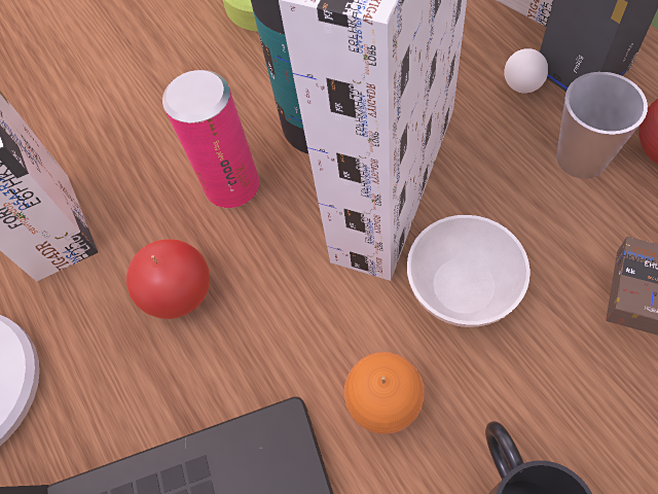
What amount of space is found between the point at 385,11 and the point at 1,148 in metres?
0.30

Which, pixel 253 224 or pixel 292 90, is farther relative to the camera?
pixel 253 224

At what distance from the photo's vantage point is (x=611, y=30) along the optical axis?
549 millimetres

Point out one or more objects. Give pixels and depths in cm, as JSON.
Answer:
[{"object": "box", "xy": [2, 174], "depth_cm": 48.0}, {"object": "can", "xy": [212, 137], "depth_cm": 51.6}, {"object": "bowl", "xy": [468, 271], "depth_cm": 55.6}]

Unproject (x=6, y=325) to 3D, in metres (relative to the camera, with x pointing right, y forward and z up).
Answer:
(-0.270, 0.556, -0.066)

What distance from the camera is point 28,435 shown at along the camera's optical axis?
1.733 feet

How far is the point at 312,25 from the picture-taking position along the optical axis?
326 mm

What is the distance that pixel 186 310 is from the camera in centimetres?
53.5

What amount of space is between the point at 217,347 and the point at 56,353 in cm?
13.8

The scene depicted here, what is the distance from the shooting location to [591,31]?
1.860 ft

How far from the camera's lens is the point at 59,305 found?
581 millimetres

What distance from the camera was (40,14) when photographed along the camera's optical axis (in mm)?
760

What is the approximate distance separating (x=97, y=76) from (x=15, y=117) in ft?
0.59

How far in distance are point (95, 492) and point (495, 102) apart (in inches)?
19.71

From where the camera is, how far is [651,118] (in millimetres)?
559

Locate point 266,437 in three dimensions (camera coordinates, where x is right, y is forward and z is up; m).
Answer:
(-0.048, 0.497, -0.147)
